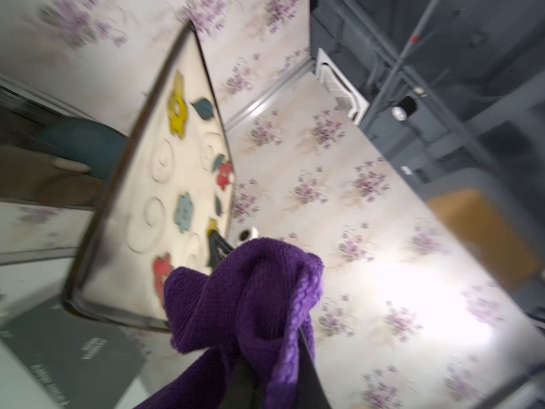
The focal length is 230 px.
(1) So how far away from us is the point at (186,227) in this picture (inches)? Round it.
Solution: Approximately 9 in.
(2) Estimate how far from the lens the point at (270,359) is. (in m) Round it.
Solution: The camera is 0.07 m from the point at (270,359).
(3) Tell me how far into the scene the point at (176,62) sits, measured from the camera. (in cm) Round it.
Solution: Around 17 cm.
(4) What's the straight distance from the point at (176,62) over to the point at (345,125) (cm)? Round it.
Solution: Around 68 cm, point to point.
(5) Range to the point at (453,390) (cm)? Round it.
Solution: The point at (453,390) sits about 63 cm away.
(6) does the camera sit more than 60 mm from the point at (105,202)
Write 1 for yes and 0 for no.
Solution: 1
